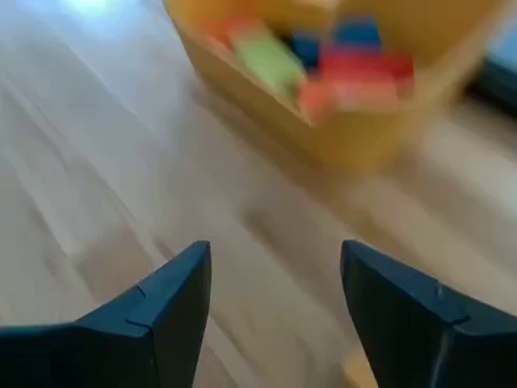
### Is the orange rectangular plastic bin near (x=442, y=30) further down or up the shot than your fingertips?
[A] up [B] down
[A]

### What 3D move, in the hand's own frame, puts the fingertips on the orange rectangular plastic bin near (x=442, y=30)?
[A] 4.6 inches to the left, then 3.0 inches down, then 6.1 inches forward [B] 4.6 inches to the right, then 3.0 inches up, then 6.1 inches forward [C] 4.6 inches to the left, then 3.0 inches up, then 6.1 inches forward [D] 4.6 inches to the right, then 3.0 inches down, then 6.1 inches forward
[B]

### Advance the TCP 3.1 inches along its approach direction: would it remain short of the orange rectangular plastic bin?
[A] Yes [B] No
[A]

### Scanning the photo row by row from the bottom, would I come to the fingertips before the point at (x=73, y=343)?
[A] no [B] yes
[A]

